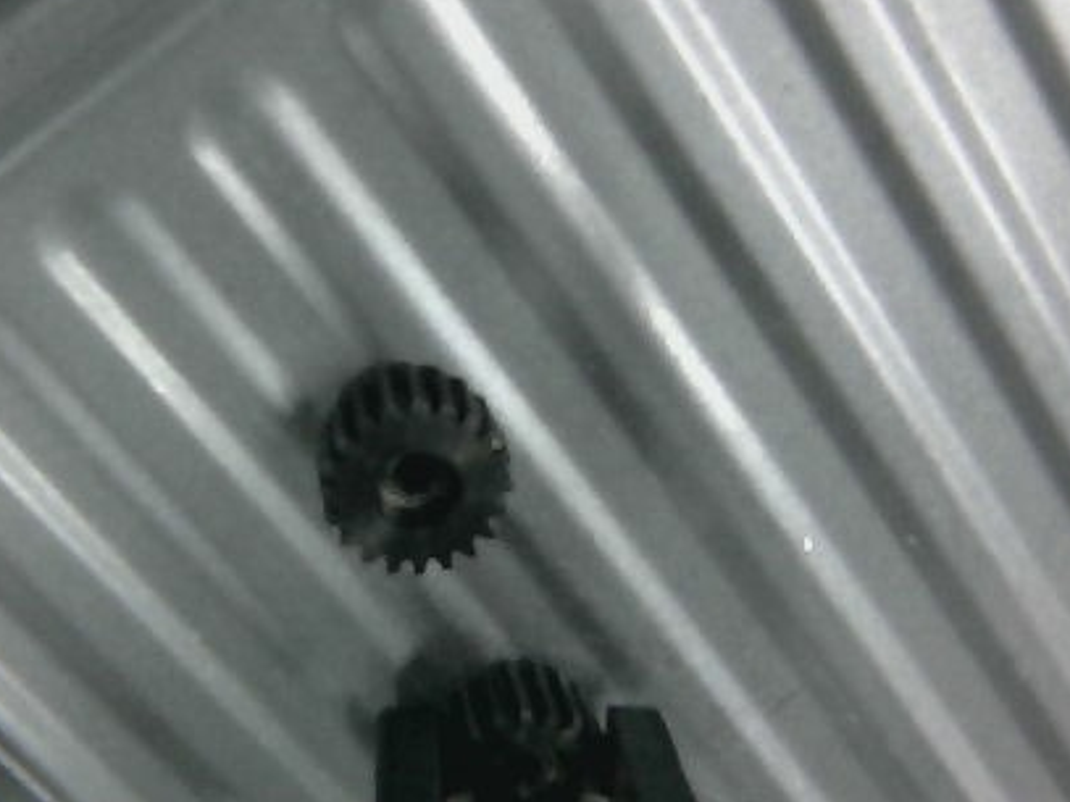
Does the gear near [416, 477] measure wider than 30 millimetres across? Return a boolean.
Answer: false
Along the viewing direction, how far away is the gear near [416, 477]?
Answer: 133 millimetres
